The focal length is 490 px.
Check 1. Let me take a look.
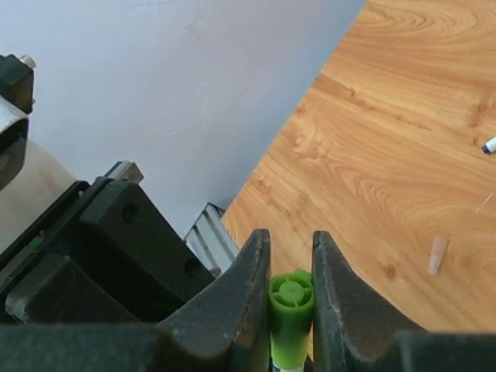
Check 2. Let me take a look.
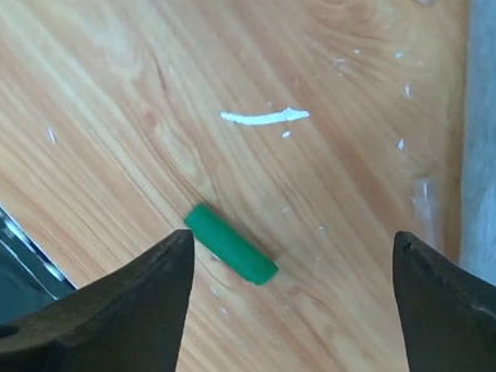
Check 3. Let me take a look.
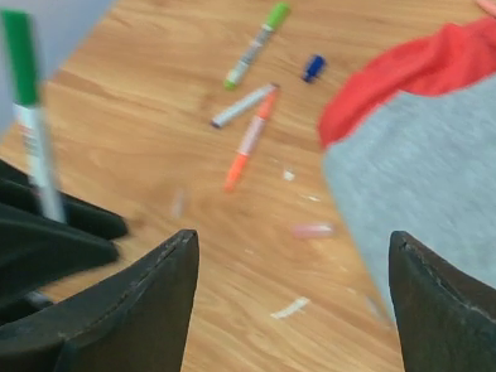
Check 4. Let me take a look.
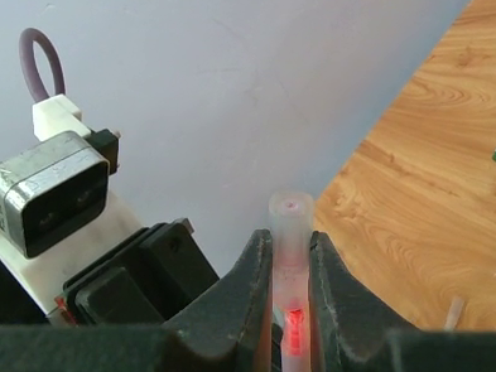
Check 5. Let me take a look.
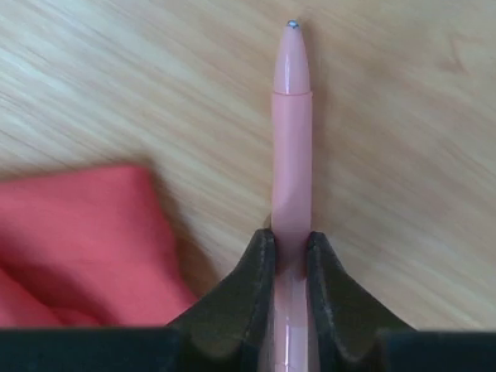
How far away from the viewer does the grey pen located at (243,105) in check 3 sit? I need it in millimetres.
562
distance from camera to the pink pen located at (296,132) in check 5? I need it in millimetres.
126
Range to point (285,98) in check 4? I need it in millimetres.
787
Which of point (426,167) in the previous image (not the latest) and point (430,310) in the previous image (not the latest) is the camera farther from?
point (426,167) in the previous image (not the latest)
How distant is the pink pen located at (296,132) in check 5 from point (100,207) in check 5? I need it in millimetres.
57
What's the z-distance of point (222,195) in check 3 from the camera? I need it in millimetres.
517
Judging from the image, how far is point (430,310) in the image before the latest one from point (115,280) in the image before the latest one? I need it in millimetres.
335
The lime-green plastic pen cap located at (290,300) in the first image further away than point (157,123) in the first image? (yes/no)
no
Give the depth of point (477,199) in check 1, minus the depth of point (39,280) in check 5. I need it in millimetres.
253
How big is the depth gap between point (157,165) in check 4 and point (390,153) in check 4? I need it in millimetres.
108
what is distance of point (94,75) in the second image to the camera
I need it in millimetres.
196
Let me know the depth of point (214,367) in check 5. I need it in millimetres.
42
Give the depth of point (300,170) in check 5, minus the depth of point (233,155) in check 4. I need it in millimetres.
-668
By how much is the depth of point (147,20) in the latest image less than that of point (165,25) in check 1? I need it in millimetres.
564
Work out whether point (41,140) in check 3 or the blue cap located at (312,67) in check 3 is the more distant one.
blue cap located at (312,67) in check 3
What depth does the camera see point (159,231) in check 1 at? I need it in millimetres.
184
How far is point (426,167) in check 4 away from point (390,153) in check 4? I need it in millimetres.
94
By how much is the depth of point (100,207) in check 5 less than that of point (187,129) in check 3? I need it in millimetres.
455
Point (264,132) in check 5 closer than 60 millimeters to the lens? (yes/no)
no
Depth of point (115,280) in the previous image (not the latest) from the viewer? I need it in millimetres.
213
